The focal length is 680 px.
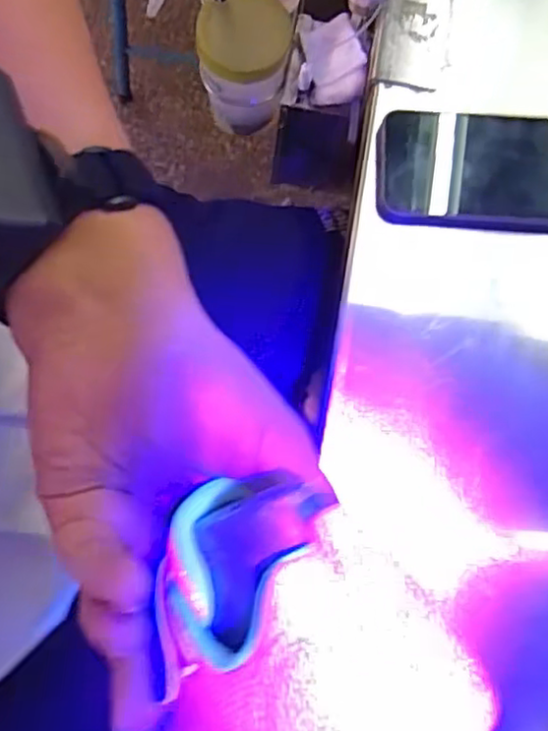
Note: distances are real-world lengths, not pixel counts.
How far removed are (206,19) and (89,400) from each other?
38.1cm

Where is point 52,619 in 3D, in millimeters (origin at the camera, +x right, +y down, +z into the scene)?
(-139, 153, 458)

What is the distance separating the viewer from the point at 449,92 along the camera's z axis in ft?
1.522

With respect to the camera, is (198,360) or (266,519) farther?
(198,360)

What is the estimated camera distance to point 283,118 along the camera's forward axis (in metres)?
0.534

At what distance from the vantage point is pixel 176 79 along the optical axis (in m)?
1.254

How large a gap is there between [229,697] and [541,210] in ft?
1.201

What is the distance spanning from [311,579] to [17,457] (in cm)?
24.7

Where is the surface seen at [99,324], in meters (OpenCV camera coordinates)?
(-0.059, -0.016, 0.231)

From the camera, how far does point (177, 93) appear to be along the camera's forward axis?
1260 millimetres

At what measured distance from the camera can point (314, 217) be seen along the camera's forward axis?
0.615m

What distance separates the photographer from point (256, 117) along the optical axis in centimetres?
57.3

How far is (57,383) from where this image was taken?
232 millimetres

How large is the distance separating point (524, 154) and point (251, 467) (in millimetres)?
331

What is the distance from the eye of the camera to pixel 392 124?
0.446m

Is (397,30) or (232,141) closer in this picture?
(397,30)

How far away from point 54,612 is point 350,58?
43.5cm

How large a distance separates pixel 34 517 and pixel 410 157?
0.315 m

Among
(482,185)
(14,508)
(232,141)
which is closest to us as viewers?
(14,508)

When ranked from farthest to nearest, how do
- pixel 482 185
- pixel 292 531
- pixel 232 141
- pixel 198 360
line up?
pixel 232 141
pixel 482 185
pixel 198 360
pixel 292 531

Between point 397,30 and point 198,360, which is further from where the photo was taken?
point 397,30

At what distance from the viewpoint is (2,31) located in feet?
0.861

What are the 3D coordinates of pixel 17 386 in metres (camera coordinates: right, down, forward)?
(-0.150, 0.009, 0.403)
